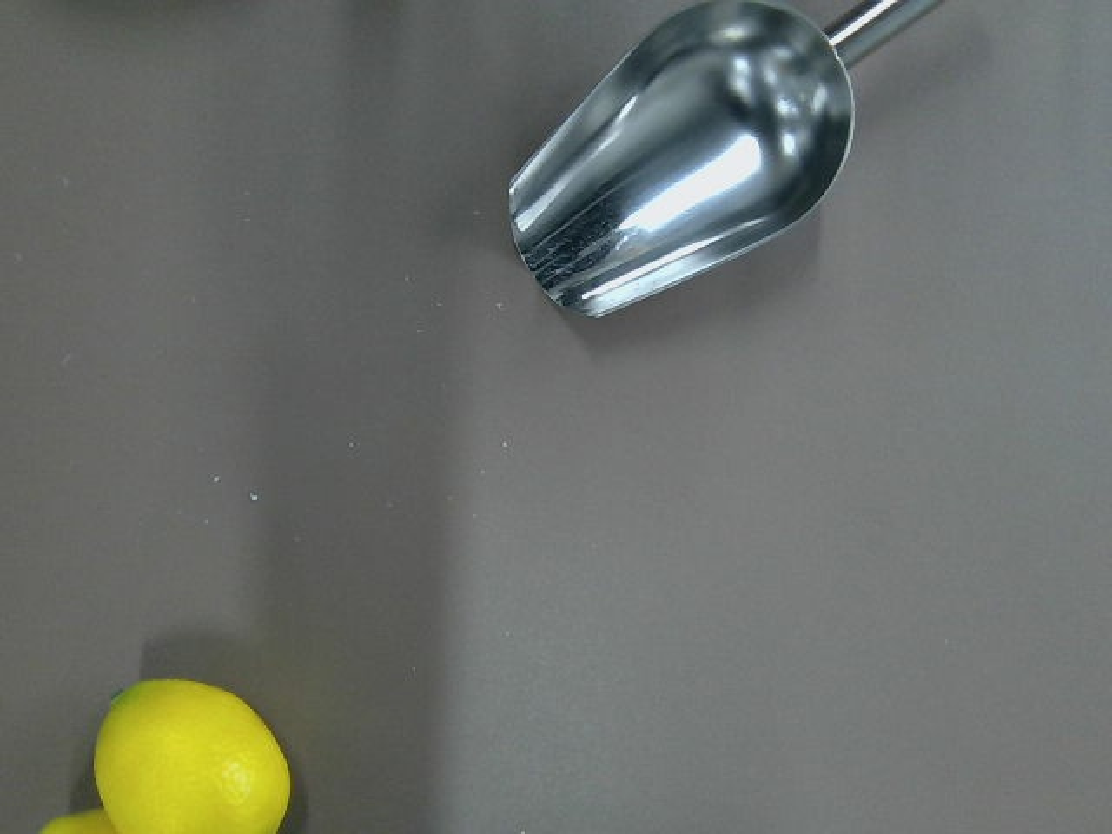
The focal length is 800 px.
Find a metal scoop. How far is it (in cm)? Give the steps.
Location: (713, 138)
Opposite edges: (641, 44), (808, 211)
Apparent size = √((808 − 641)² + (211 − 44)²) = 236 px
Actual size ≈ 9.6 cm
Distance = focal length × actual size / apparent size = 800 × 9.6 / 236 = 32.5 cm
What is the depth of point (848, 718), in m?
0.373
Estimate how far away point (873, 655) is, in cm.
37.2
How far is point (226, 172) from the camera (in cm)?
36.8
